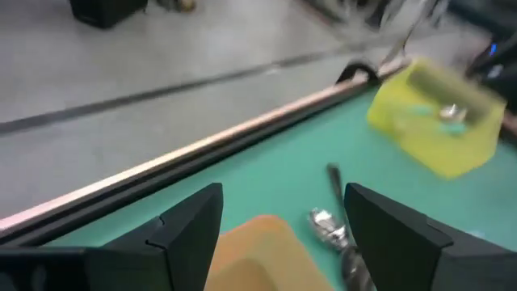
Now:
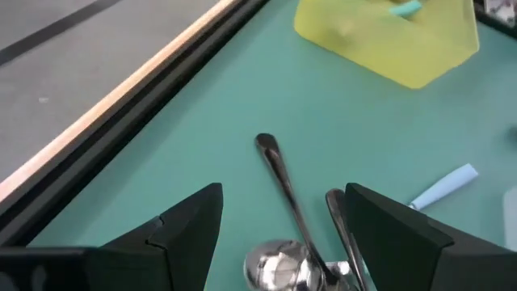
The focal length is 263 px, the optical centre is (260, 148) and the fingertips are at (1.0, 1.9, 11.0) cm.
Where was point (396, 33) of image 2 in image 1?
[439, 139]
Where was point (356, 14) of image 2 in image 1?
[409, 118]
